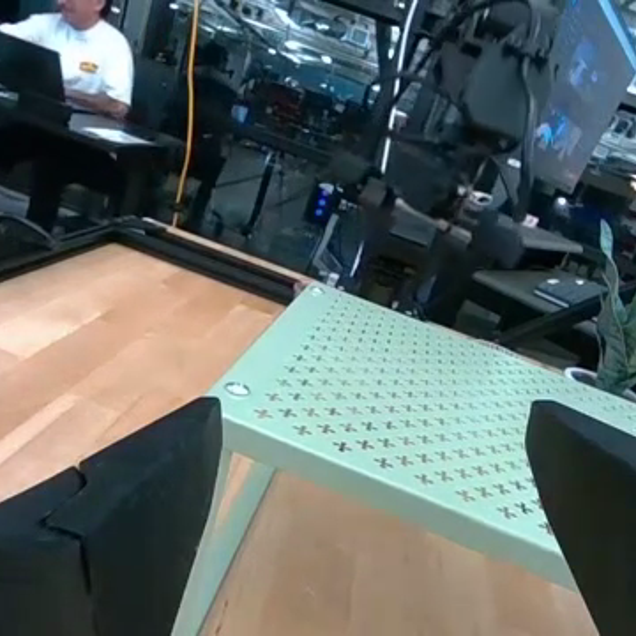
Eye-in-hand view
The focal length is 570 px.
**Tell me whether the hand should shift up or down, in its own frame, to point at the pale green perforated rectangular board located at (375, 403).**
down

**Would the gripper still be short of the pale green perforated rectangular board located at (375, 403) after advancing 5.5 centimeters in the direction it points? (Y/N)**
Y

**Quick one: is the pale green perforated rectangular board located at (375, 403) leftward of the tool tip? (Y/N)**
N

